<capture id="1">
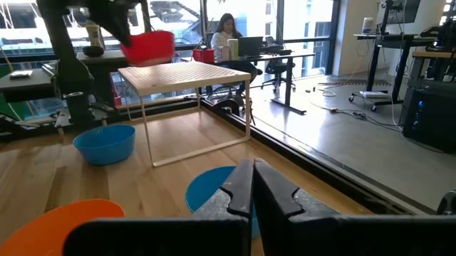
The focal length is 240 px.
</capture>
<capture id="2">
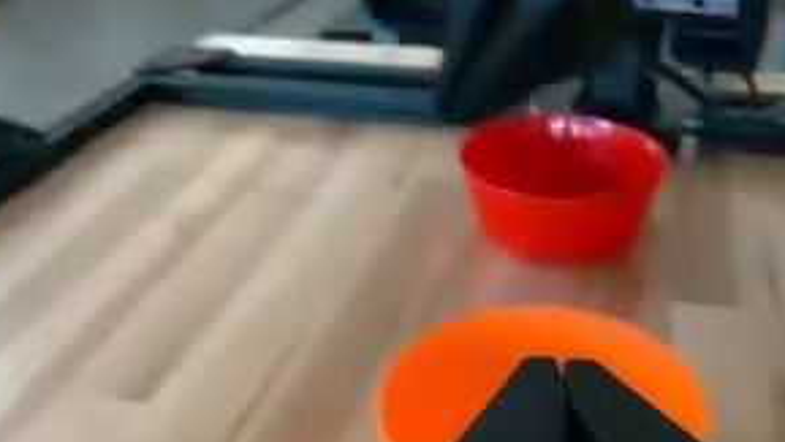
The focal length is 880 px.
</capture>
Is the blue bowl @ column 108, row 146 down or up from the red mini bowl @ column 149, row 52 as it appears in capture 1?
Down.
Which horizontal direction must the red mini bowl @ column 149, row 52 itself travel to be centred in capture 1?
Right.
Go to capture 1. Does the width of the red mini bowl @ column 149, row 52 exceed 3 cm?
Yes.
